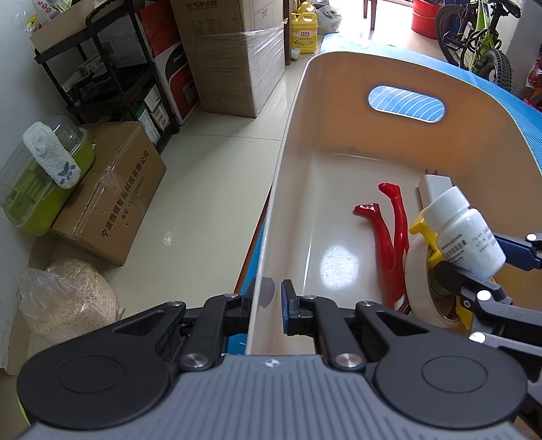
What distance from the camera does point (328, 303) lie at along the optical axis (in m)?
0.092

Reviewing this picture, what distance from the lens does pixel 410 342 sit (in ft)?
0.197

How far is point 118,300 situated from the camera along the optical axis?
64.9 centimetres

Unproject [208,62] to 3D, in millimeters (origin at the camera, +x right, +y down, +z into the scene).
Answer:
(-212, -533, 751)

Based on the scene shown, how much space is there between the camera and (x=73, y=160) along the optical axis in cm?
50.7

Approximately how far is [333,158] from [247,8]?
25.24 inches

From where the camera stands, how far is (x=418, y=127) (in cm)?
22.1

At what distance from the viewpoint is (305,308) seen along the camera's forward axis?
0.097m

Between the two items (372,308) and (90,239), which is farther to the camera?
(90,239)

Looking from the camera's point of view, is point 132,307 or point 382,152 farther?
point 132,307

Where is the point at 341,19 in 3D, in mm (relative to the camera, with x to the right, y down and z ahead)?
(425, -1227, 1208)

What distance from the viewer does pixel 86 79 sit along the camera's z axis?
1.966ft

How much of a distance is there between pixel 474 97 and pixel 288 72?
43.05 inches

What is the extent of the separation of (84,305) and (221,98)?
2.700 feet

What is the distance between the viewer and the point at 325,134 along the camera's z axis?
252 millimetres

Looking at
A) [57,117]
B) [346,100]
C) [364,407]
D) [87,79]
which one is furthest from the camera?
[87,79]

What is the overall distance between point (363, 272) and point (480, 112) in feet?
0.632

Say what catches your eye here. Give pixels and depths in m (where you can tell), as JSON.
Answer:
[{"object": "black shelf", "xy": [108, 74]}, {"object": "yellow toy", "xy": [421, 228]}, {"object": "bottle", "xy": [465, 235], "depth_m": 0.120}, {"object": "beige basket", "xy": [293, 141]}, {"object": "green container", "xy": [42, 190]}, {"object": "tape roll", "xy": [419, 284], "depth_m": 0.156}]
